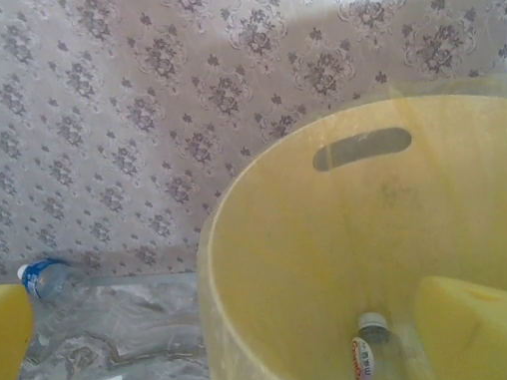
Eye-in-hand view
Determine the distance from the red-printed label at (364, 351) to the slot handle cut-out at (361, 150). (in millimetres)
221
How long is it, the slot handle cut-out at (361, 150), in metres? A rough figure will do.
0.09
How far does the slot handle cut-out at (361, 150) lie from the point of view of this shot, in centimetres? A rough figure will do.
36
